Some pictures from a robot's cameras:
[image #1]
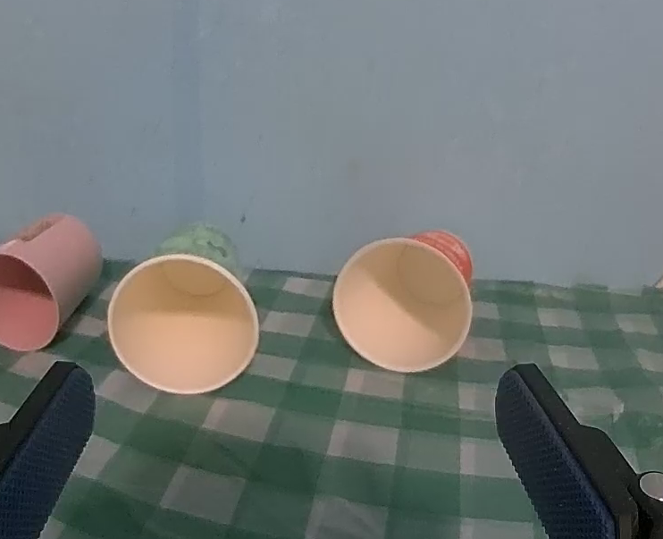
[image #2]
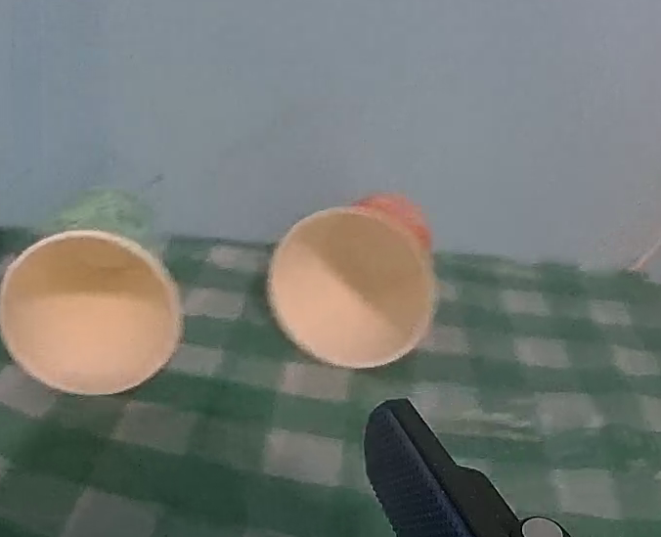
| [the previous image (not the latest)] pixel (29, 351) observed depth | 325 millimeters |
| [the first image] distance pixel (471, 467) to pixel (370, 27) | 303 millimeters |
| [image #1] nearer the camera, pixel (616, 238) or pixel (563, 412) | Pixel (563, 412) |
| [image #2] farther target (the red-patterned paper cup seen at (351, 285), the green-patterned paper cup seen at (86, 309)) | The red-patterned paper cup |
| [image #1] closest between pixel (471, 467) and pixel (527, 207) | Pixel (471, 467) |
